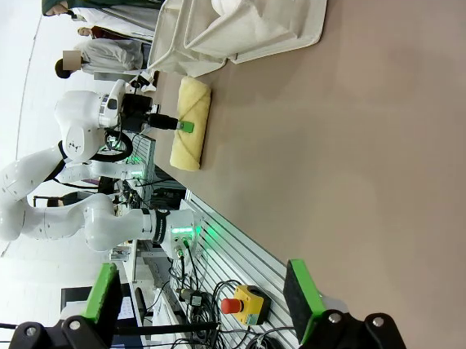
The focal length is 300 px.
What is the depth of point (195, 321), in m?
0.988
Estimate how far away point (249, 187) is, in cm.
51.7
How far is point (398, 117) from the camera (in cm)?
25.5
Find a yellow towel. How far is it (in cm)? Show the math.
Position in the image: (194, 92)
Opposite edges: (185, 169), (196, 80)
Span in pixels = √((196 − 185)² + (169 − 80)²) = 90 px
True span ≈ 21.5 cm
Distance = focal length × true span ÷ span in pixels = 300 × 21.5 ÷ 90 = 71.7 cm
